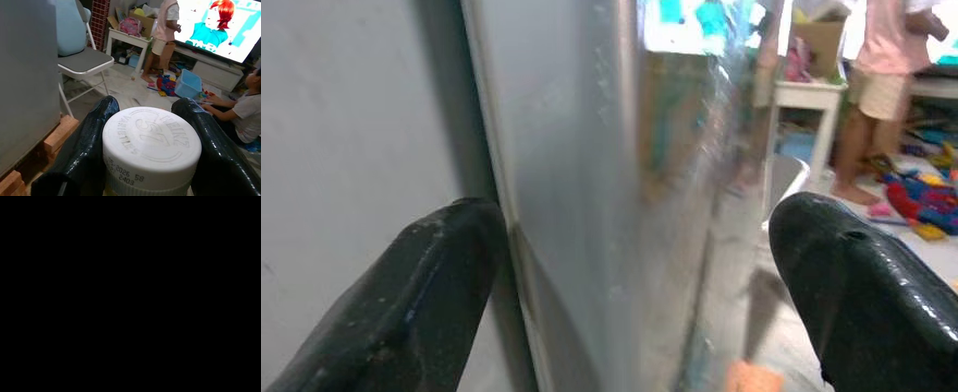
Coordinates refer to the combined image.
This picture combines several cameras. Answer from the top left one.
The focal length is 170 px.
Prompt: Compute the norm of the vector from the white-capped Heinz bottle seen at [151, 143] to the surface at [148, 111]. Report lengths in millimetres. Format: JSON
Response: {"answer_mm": 19}

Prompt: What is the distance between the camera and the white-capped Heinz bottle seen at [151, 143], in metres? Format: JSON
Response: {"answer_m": 0.060}

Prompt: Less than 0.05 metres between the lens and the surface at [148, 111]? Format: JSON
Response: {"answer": false}

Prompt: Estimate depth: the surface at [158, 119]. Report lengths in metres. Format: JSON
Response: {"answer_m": 0.070}

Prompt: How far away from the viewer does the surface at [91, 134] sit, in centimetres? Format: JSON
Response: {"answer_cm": 6.2}

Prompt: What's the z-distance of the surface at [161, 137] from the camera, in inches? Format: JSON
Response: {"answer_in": 2.4}

